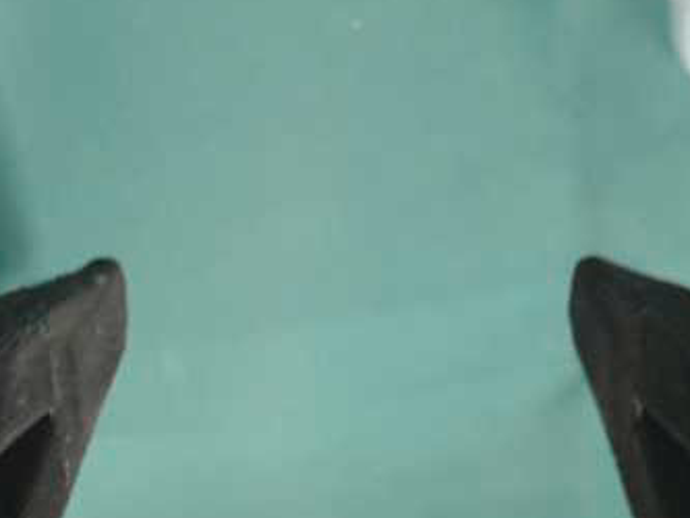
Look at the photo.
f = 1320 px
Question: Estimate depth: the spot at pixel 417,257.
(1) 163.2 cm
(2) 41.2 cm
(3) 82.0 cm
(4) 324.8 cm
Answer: 2

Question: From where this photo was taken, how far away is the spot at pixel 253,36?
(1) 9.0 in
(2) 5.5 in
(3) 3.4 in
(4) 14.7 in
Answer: 4

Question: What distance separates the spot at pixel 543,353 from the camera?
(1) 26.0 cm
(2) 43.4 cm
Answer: 2

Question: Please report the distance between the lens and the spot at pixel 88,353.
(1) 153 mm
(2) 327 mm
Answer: 1

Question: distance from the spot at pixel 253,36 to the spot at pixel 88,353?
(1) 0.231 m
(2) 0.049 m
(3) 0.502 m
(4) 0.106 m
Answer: 1

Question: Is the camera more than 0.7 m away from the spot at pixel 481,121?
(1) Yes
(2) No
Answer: 2

